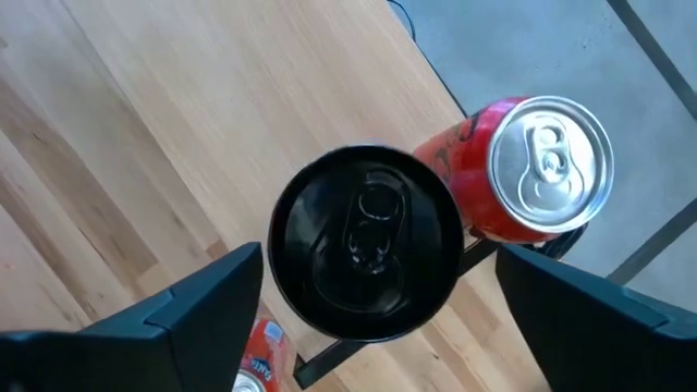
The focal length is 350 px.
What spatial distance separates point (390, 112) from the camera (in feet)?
0.853

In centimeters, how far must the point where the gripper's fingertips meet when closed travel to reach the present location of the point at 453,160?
6.5

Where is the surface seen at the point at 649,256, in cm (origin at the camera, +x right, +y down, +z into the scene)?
(114.0, 23.3, 135.9)

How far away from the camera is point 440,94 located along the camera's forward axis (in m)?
0.264

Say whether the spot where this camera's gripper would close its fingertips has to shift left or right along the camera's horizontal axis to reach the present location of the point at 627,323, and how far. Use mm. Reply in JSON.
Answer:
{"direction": "right", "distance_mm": 37}

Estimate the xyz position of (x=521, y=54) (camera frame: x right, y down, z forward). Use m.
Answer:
(0.631, -0.543, 1.344)

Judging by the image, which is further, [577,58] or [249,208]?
[577,58]

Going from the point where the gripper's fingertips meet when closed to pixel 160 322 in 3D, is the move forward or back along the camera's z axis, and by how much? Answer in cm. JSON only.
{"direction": "back", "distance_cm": 5.1}

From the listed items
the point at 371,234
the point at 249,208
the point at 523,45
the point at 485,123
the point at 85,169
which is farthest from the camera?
the point at 523,45

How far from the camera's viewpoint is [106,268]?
36.7 centimetres

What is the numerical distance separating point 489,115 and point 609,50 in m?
1.663

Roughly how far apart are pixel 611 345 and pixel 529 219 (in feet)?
0.255

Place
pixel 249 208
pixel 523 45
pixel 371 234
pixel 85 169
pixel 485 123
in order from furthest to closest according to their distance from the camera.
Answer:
pixel 523 45 > pixel 85 169 > pixel 249 208 > pixel 485 123 > pixel 371 234

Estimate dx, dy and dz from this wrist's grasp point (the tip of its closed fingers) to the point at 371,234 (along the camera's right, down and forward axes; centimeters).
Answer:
(-0.6, -0.6, 0.3)

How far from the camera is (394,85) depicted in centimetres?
26.1

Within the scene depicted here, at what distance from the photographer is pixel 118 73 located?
241 millimetres

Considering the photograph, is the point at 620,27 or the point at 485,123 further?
the point at 620,27

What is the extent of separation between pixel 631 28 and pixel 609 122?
1.333 ft

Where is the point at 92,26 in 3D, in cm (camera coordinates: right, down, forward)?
(-18.2, -11.7, 24.0)

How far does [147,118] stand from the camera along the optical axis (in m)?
0.242

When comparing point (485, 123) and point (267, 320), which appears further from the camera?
point (267, 320)

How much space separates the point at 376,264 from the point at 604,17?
1.786m

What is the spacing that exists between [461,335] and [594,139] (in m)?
0.321

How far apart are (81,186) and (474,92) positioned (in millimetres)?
1252

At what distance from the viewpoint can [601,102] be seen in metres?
1.376

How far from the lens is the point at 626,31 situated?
1411 mm

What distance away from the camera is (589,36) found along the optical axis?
4.550 ft
